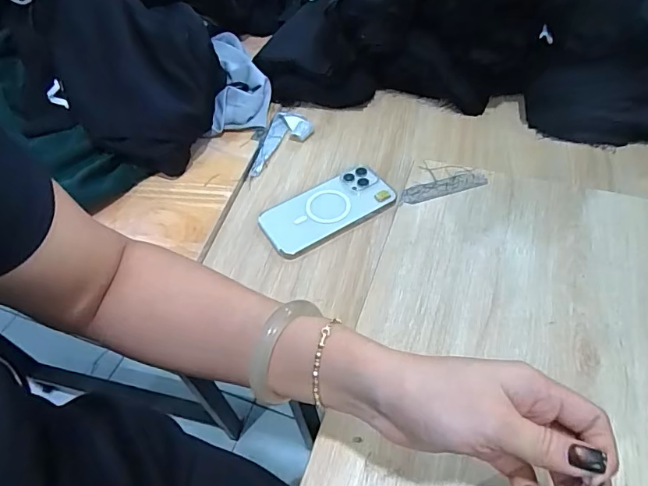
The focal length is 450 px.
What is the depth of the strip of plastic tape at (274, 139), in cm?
64.1
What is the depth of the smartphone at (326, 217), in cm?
55.2
